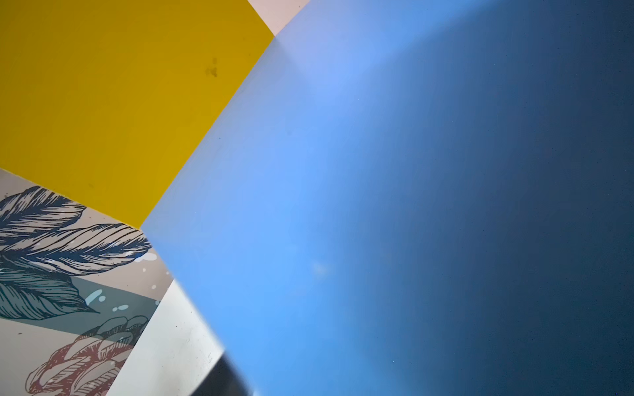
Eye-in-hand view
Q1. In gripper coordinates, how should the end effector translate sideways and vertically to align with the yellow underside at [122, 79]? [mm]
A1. Left: 133 mm / up: 87 mm.

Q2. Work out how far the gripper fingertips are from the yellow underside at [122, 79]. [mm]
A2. 190 mm.

